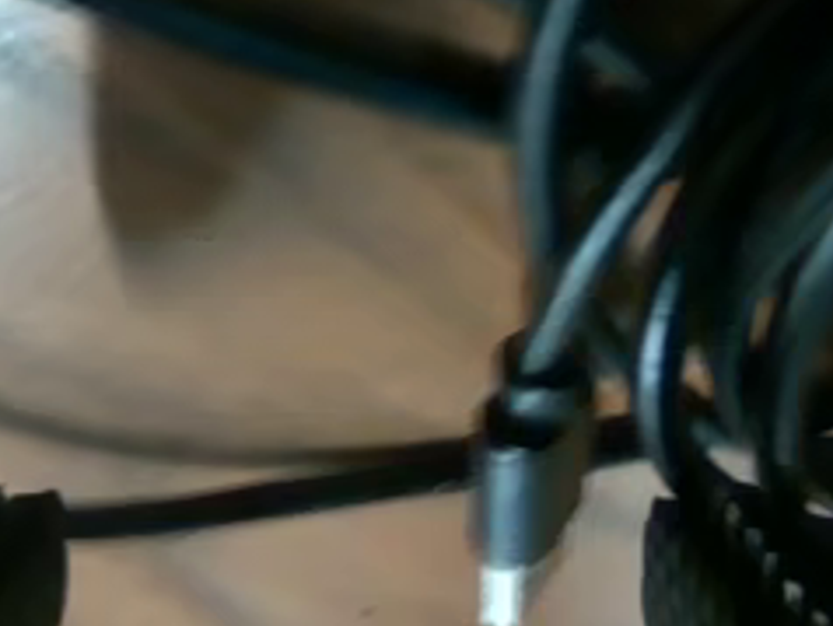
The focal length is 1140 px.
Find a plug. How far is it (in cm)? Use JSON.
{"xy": [533, 428], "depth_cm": 10.2}
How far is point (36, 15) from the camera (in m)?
0.09
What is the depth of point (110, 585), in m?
0.15
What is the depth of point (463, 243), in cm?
11.1
